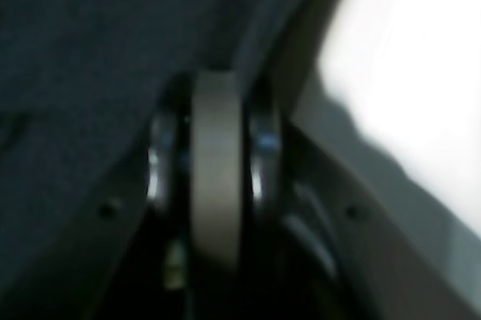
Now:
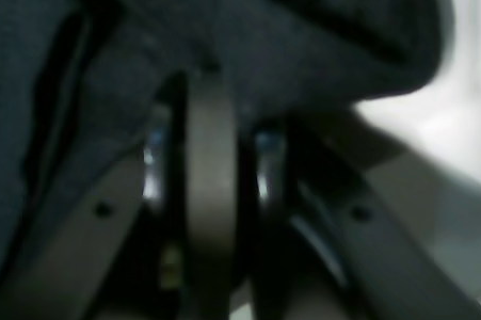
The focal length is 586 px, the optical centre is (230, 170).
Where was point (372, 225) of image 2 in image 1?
on the gripper
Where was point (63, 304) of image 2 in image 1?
on the gripper
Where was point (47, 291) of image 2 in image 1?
on the gripper
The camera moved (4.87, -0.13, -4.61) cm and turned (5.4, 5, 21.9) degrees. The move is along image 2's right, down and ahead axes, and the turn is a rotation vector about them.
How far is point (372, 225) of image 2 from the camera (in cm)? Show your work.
Match in image 1: it moves with the camera, so can't triangulate
Estimated depth ≈ 8.2 cm
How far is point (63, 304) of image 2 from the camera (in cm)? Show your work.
Match in image 1: it moves with the camera, so can't triangulate
Estimated depth ≈ 6.8 cm
